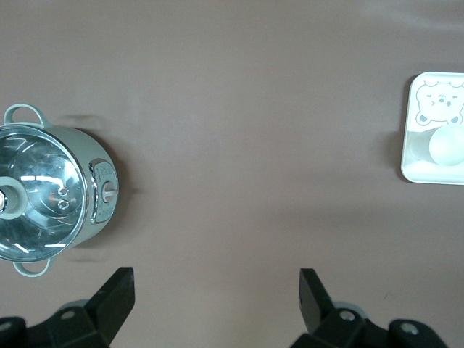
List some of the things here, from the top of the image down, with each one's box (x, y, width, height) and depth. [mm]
1. white tray: [401, 72, 63, 113]; 494 mm
2. electric cooking pot: [0, 104, 119, 173]; 550 mm
3. white cup: [409, 124, 55, 43]; 486 mm

